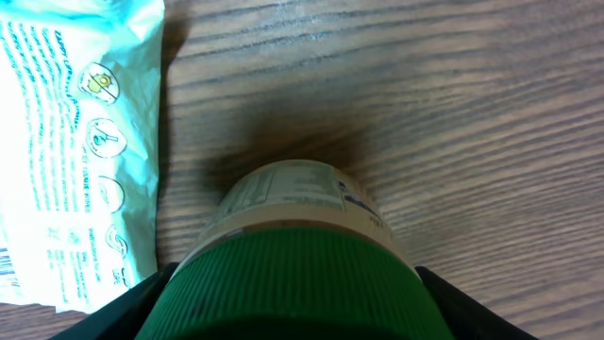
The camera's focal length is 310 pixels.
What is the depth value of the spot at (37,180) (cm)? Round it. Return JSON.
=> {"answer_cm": 10}
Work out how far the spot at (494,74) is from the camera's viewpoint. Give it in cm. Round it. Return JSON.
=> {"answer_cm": 12}
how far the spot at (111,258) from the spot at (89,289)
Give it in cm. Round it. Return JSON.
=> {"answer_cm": 2}
